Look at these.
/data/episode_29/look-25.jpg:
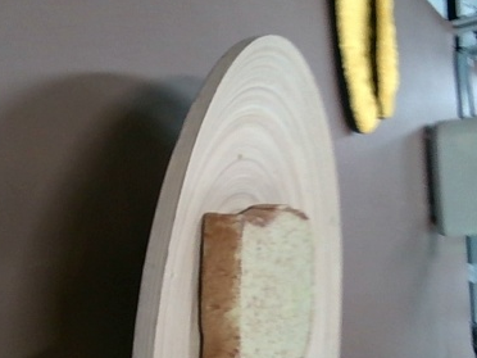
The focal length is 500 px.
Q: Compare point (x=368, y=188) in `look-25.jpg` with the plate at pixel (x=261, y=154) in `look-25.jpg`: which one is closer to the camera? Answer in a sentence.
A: The plate at pixel (x=261, y=154) in `look-25.jpg` is closest.
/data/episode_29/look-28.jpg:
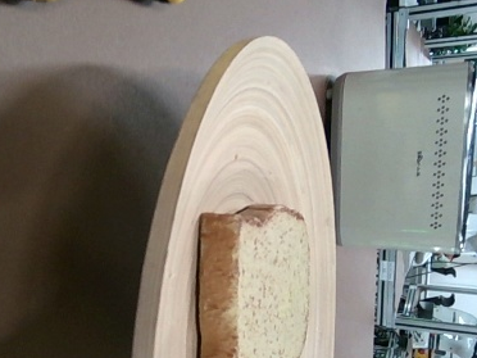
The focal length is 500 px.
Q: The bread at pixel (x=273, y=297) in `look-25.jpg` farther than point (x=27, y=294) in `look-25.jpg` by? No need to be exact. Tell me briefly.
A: by 0.08 meters
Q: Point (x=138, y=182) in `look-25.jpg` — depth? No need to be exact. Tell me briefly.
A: Around 0.25 meters.
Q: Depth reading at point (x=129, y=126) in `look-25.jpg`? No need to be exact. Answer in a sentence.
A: I'd say 0.25 meters.
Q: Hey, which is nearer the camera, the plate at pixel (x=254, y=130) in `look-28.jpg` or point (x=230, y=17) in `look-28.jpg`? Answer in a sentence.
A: The plate at pixel (x=254, y=130) in `look-28.jpg` is nearer the lens.
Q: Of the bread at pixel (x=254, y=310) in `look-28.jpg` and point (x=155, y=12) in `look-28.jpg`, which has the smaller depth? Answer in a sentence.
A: It's the bread at pixel (x=254, y=310) in `look-28.jpg`.
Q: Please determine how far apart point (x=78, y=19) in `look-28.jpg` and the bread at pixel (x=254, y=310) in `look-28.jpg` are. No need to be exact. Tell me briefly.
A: Close to 0.16 meters.
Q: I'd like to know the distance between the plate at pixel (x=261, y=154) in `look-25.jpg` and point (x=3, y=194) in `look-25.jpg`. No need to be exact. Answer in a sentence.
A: The distance is about 0.14 meters.
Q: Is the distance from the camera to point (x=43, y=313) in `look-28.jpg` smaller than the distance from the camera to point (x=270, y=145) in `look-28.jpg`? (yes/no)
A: yes
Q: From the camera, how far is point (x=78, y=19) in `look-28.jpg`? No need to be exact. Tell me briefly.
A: Close to 0.22 meters.
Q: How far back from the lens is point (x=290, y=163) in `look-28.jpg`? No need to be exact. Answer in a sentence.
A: Its depth is about 0.31 meters.
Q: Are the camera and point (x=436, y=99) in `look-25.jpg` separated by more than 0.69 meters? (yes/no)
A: yes
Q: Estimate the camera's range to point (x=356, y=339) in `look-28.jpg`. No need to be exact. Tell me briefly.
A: 1.06 meters.
